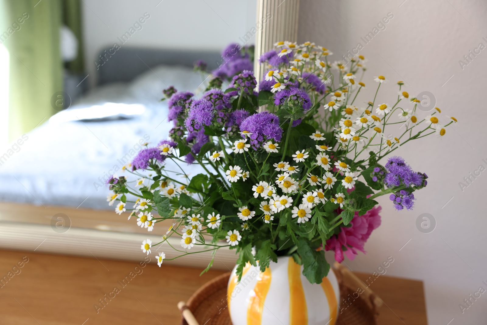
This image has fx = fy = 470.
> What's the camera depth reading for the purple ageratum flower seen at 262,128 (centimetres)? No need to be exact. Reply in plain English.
As far as I can tell, the purple ageratum flower seen at 262,128 is 52 cm from the camera.
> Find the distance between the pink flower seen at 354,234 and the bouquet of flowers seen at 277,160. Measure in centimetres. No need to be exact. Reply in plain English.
Going straight from the pink flower seen at 354,234 to the bouquet of flowers seen at 277,160 covers 17 cm.
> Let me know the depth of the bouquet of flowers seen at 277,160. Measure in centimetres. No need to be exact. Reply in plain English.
From where the picture was taken, the bouquet of flowers seen at 277,160 is about 57 cm away.
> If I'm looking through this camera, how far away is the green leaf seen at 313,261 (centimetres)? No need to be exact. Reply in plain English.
The scene depth at the green leaf seen at 313,261 is 59 cm.
